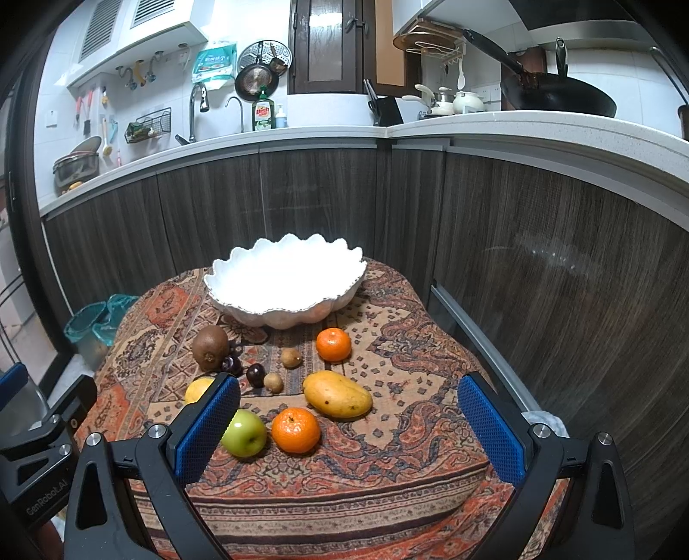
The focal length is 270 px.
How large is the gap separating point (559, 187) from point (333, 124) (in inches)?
49.50

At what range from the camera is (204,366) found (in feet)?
1.005

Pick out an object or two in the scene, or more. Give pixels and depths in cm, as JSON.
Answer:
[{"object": "mango", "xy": [337, 395], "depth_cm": 25.8}, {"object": "white scalloped bowl", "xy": [284, 279], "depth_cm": 52.4}, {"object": "green apple", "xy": [243, 432], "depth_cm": 20.8}, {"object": "brown kiwi", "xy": [210, 342], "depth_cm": 30.8}]

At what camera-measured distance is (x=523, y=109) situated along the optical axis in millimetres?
423

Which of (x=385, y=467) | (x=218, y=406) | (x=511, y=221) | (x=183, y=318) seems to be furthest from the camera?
(x=183, y=318)

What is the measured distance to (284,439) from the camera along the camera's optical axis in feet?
0.706

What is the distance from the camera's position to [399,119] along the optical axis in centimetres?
112.0

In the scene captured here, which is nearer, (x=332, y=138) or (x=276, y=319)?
(x=276, y=319)

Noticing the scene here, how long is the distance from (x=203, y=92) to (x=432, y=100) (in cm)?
111.5

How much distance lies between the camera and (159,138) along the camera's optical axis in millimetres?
1008

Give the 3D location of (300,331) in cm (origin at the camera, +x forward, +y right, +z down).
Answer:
(39.7, -7.2, 5.4)

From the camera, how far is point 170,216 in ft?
2.579

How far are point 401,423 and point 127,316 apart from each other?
0.544 meters

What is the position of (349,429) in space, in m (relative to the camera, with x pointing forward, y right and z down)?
(0.253, 0.000, 0.139)

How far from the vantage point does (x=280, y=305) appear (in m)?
0.449

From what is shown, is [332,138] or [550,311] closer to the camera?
[550,311]

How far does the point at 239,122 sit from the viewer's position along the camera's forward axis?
3.456ft
